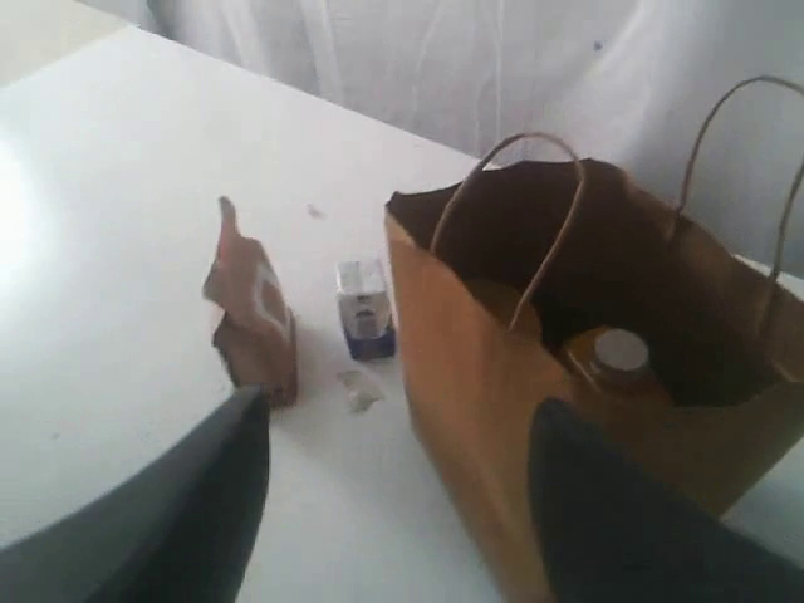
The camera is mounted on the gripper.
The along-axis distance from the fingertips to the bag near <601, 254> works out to 33 centimeters.
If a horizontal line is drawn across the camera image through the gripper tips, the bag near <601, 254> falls above it.
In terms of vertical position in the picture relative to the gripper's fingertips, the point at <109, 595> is further down.
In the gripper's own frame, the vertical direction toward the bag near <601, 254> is down.
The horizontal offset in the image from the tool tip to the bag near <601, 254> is 15 centimeters right.
